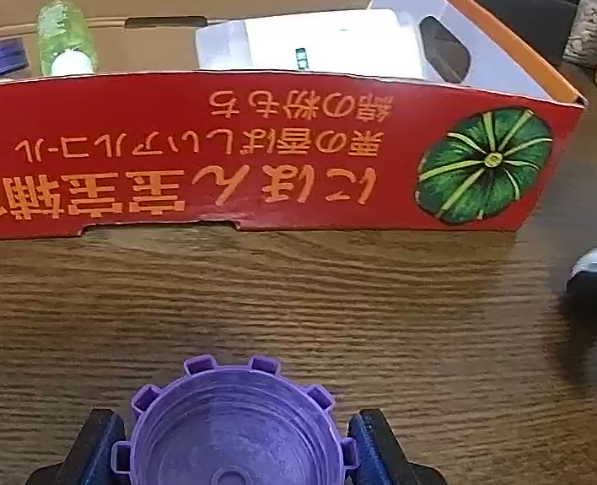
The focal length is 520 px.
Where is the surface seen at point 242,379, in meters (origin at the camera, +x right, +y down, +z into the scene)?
(-0.012, 0.031, 0.113)

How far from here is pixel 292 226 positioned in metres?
0.196

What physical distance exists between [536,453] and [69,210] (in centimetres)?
17.7

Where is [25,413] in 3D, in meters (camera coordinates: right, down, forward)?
(-0.078, 0.049, 0.129)

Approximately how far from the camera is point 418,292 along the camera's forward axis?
0.187 meters

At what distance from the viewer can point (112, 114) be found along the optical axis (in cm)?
14.4

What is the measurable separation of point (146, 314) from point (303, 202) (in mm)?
68

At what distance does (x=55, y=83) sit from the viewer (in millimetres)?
131

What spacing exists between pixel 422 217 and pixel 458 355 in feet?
0.196

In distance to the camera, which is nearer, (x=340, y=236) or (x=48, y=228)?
(x=48, y=228)

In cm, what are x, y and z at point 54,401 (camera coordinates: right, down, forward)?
(-7.0, 4.6, 13.4)

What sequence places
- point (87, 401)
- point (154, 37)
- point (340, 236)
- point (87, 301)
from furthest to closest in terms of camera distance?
1. point (154, 37)
2. point (340, 236)
3. point (87, 301)
4. point (87, 401)

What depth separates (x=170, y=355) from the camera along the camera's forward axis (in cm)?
15.2

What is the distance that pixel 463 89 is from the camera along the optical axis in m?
0.161

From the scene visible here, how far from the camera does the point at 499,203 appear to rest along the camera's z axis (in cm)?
20.5

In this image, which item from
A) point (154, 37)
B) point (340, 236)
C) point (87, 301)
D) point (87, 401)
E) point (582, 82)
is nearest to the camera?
point (87, 401)

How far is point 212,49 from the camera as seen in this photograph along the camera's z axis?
172mm

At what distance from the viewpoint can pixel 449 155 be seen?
0.594 ft

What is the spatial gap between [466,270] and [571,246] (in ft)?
0.225

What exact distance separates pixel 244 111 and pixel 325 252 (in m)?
0.065

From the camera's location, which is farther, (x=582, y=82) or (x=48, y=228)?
(x=582, y=82)

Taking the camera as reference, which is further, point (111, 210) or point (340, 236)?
point (340, 236)

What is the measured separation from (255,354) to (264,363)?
39mm
